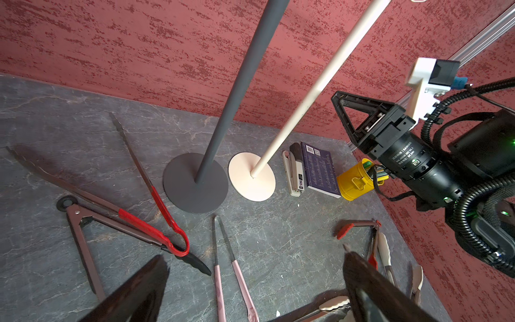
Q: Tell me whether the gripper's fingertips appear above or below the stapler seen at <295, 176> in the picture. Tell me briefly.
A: The gripper's fingertips appear below the stapler seen at <295, 176> in the picture.
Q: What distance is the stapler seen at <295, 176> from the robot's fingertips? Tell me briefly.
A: About 43.6 centimetres from the stapler seen at <295, 176>.
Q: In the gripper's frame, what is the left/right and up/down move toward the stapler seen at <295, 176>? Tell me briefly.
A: Shift 11.5 centimetres to the right and 18.5 centimetres down.
